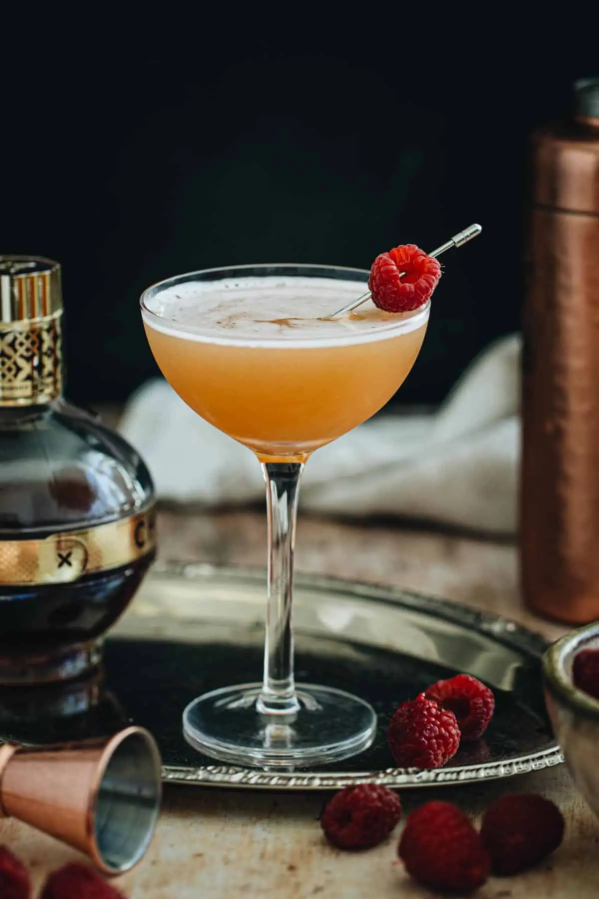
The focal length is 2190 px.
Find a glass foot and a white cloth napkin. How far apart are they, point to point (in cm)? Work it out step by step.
Glass foot: at (278, 733), depth ~ 71.3 cm
White cloth napkin: at (363, 458), depth ~ 101.9 cm
Difference in the image plane ~ 9.5 cm
Depth difference = 101.9 - 71.3 = 30.6 cm
Distance = sqrt(difference in the image plane**2 + depth difference**2) = sqrt(9.5**2 + 30.6**2) = 32.0 cm
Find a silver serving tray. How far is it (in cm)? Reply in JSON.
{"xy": [331, 650], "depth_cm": 79.4}
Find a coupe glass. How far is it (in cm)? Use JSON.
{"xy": [281, 434], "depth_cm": 70.4}
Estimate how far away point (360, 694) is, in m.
0.752
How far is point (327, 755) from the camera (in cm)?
69.5
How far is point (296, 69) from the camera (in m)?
1.131
